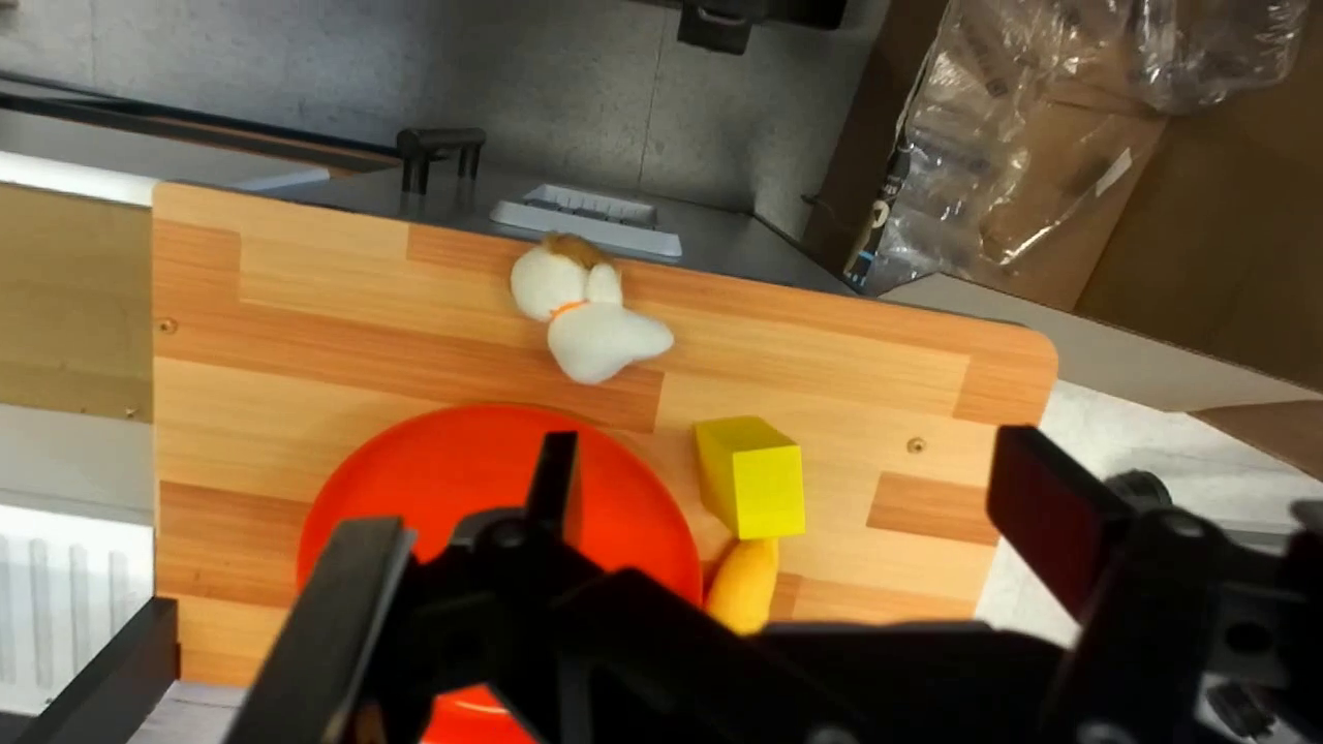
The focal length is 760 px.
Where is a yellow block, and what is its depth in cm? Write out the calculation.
Location: (750, 461)
Edges: (744, 416), (758, 537)
Size in the image = √((758 − 744)² + (537 − 416)²) = 122 px
Actual size ≈ 5.4 cm
Distance = focal length × actual size / size in the image = 760 × 5.4 / 122 = 33.6 cm
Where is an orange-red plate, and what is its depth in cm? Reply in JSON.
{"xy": [442, 468], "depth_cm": 34.7}
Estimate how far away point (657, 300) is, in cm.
33.1
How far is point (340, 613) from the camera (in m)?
0.095
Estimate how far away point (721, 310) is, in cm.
33.3
